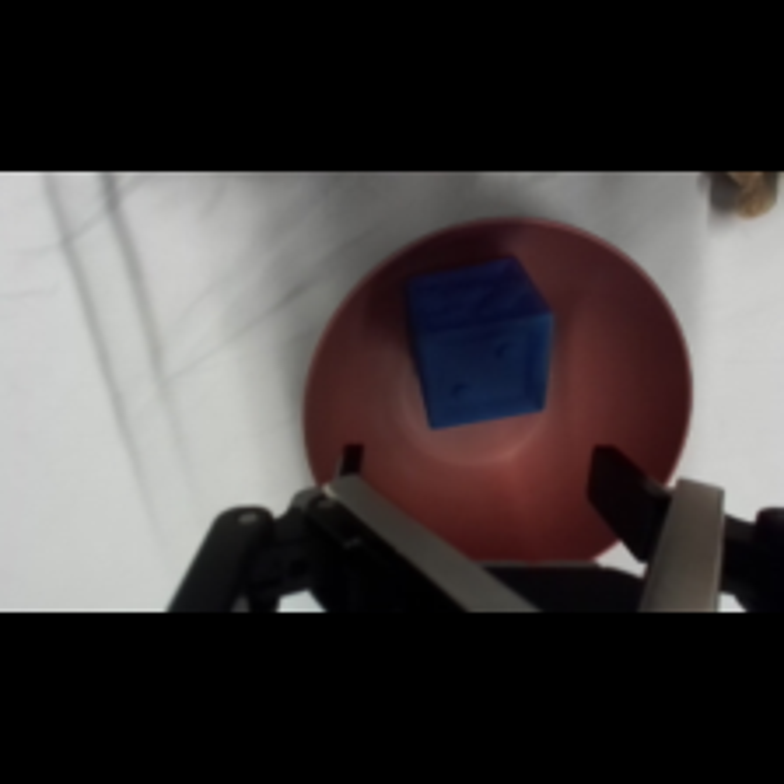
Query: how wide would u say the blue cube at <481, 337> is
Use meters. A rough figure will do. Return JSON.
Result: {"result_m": 0.06}
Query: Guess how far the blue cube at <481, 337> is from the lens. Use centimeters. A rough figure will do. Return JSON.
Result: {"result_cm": 17}
